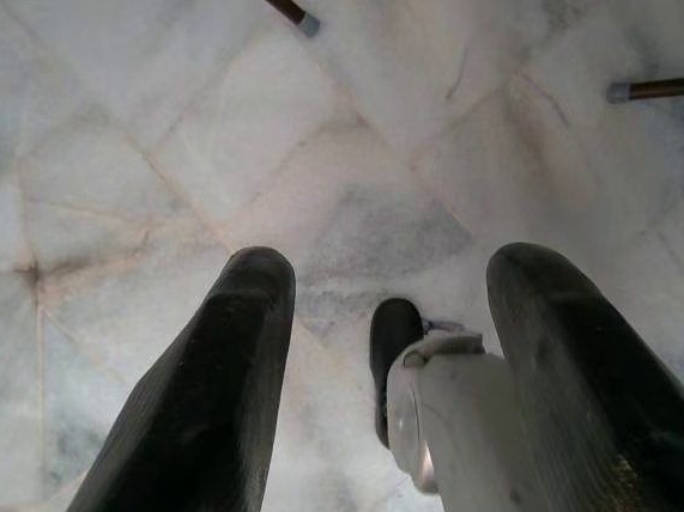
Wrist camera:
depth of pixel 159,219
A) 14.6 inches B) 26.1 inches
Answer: B) 26.1 inches
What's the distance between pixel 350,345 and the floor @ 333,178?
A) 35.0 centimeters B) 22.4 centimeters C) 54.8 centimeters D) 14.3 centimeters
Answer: B) 22.4 centimeters
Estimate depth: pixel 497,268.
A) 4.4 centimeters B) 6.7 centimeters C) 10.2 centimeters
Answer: C) 10.2 centimeters
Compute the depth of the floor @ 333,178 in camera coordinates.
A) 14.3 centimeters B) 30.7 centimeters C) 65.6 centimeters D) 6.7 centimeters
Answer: C) 65.6 centimeters
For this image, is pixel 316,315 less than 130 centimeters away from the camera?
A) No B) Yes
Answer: B) Yes
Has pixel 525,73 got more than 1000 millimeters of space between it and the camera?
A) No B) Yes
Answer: A) No
